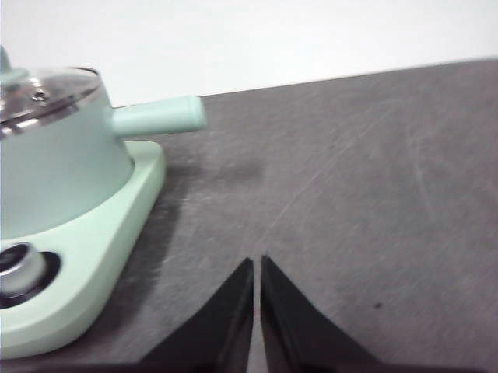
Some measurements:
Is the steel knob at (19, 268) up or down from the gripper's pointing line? down
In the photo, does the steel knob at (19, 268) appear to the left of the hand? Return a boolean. True
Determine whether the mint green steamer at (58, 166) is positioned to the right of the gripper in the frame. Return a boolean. False
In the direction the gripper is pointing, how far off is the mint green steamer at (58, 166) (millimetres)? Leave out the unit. 153
